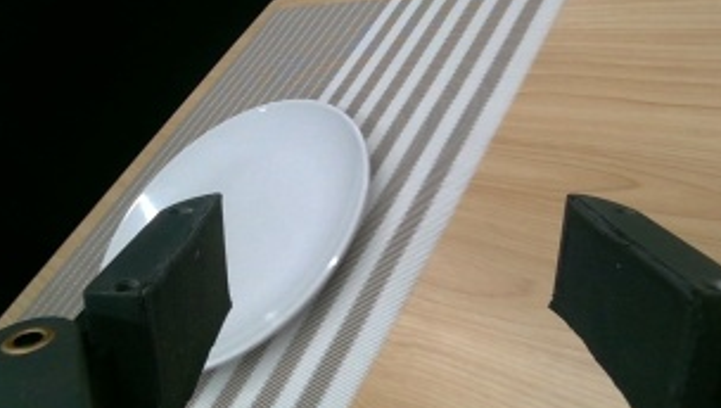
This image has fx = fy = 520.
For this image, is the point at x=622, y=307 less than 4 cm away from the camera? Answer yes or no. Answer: No.
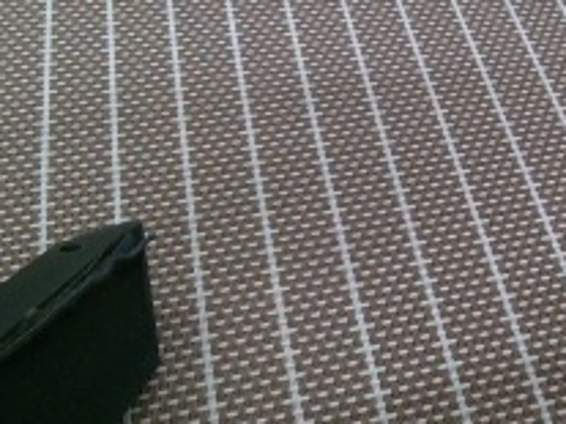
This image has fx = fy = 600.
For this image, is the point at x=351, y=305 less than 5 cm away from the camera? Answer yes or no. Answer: No.
